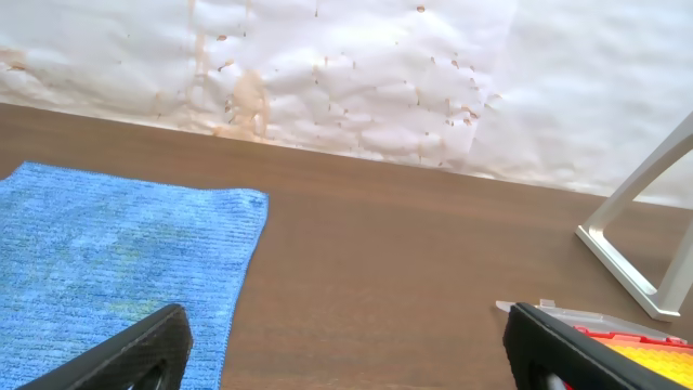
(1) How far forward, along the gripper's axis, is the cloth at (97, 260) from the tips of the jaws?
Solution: 17.3 centimetres or so.
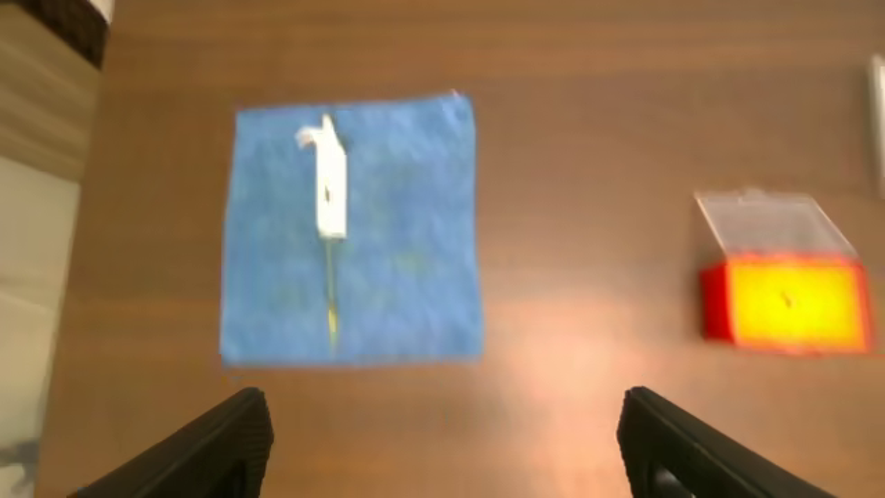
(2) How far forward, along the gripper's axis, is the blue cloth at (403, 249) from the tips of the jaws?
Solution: 38.6 centimetres or so.
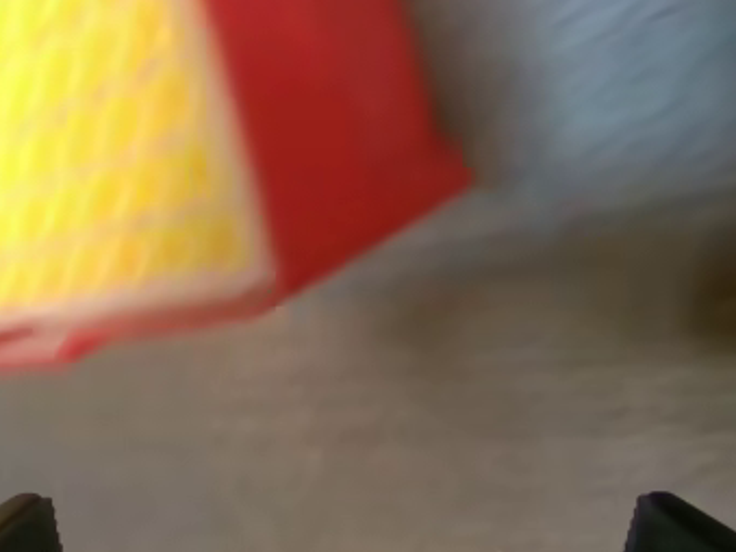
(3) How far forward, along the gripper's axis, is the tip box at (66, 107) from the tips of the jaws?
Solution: 2.4 centimetres or so.
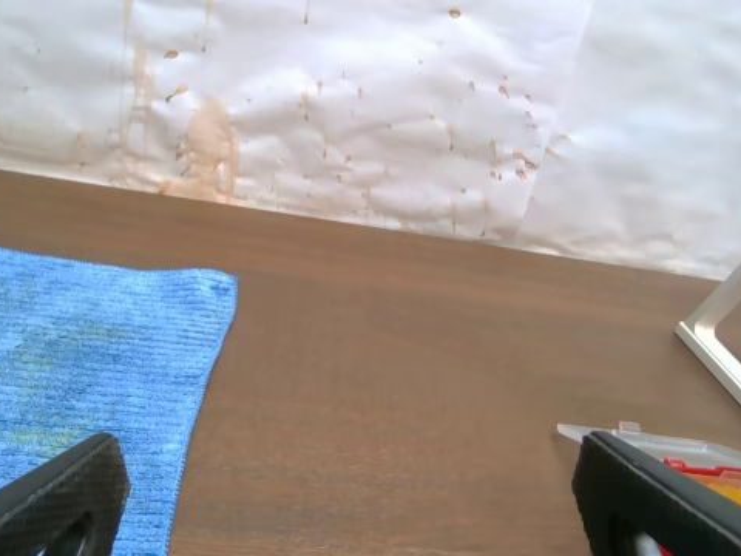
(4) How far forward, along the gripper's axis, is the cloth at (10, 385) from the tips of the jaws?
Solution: 16.4 centimetres or so.
